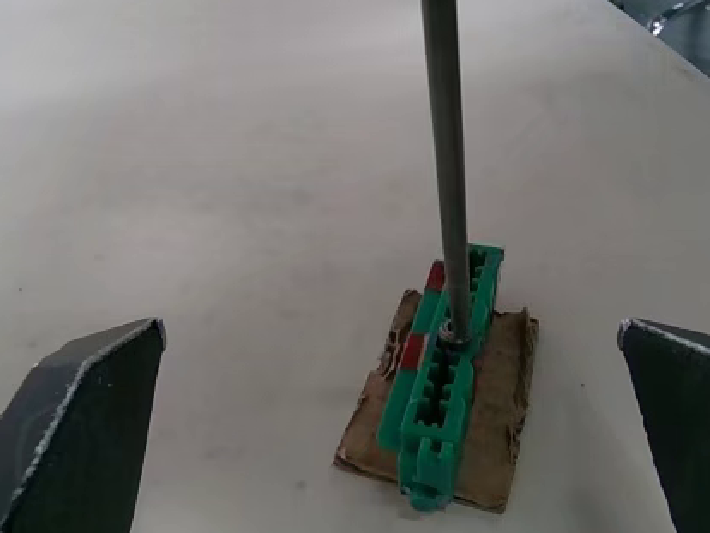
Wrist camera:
Operator: What is the distance between the camera and the small green block at pixel (439, 388)? (Unit: millimetres)
Robot: About 103 mm.
Operator: Give me the depth of point (211, 472). (Unit: millimetres)
Robot: The depth is 107 mm.
Operator: Point (683, 348) closer than 200 mm to the lens?
Robot: yes
Operator: What is the true 3D distance from the small green block at pixel (439, 388) to point (609, 518)? (Unit: millimetres)
Robot: ~31 mm
Operator: how far away is point (273, 336) from the camera in this shot
(Unit: millimetres)
Robot: Estimated at 128 mm.
Operator: How far is point (211, 472) located from point (371, 341)? (Unit: millimetres)
Robot: Approximately 37 mm.
Operator: How far does point (189, 492) sit from point (683, 348)? (Unit: millimetres)
Robot: Approximately 75 mm.
Operator: What's the spatial distance between point (544, 425) and point (273, 336)? (Unit: millimetres)
Robot: It's about 52 mm.
